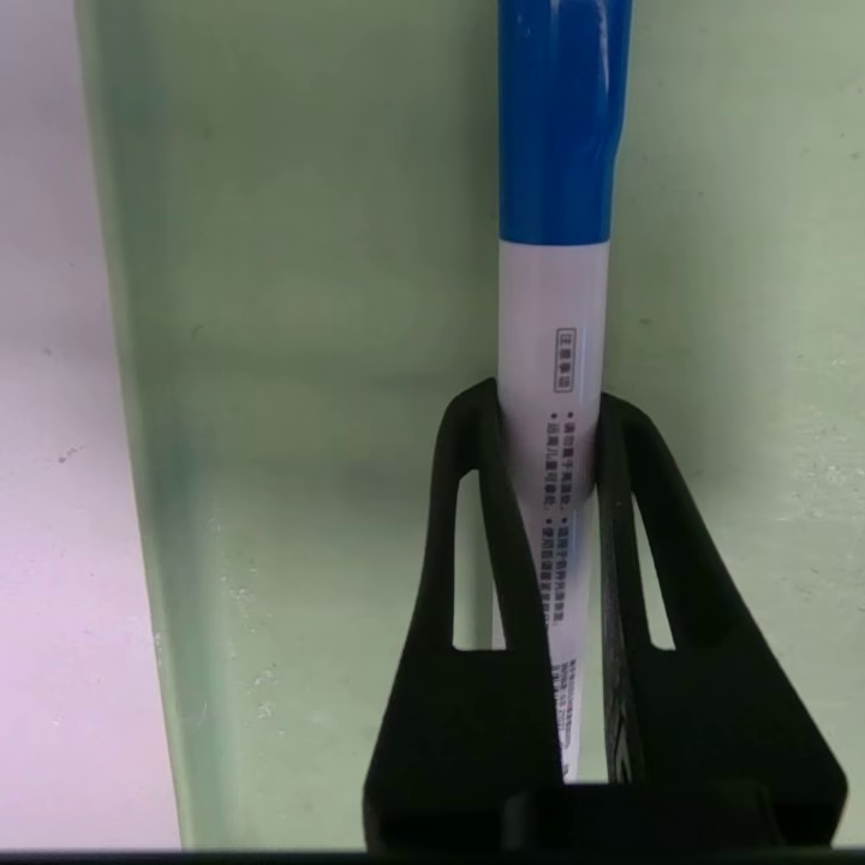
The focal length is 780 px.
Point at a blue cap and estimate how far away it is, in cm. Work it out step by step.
Pixel: (562, 37)
Endpoints: (500, 122), (621, 122)
Apparent size = 621 - 500 = 121 px
Physical size: about 1.9 cm
Depth = focal length * physical size / apparent size = 780 * 1.9 / 121 = 12.2 cm
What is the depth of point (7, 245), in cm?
13.1
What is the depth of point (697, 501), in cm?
13.7
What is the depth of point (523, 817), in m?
0.078
